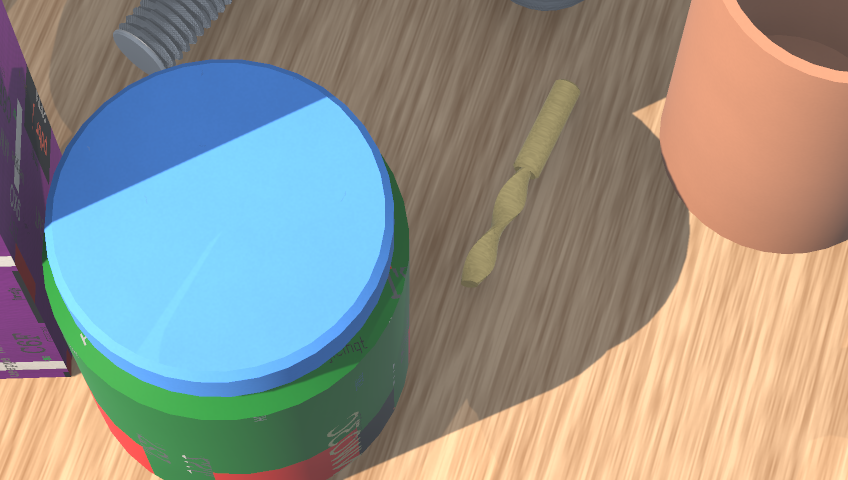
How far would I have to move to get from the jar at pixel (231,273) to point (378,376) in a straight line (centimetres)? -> 5.8 cm
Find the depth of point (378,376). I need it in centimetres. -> 52.4 cm
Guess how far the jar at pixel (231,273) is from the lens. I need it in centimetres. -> 48.4 cm
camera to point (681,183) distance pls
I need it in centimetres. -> 59.3 cm
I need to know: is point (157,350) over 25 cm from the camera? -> yes
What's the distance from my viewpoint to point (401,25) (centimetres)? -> 62.1 cm
